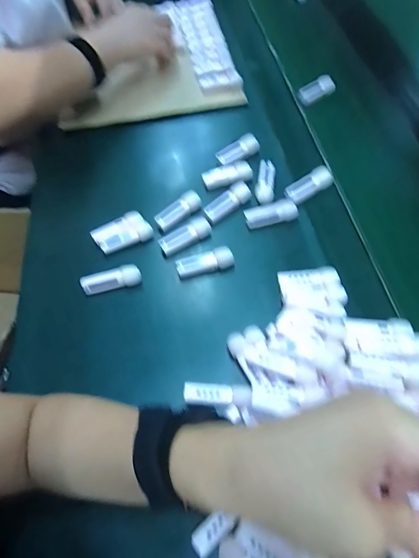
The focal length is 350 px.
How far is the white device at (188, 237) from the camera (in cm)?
42.7
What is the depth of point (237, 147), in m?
0.485
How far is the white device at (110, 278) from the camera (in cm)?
39.9
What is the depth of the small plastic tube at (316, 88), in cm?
56.5
